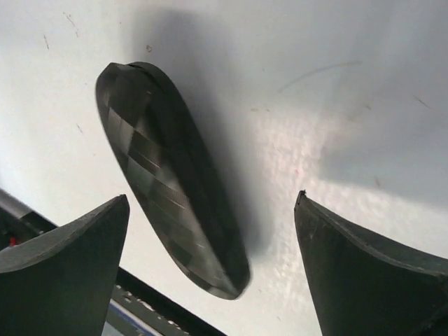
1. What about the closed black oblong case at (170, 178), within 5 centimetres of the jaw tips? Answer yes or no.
yes
